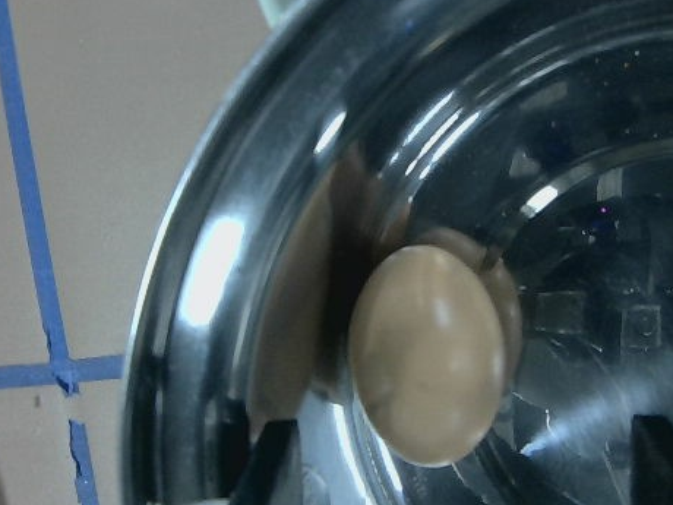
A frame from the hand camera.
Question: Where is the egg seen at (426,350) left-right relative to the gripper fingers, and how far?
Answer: left by 0.8 cm

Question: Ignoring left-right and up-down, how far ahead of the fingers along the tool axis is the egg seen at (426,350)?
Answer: 2.2 cm

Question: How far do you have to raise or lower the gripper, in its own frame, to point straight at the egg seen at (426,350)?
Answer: up by 1.7 cm

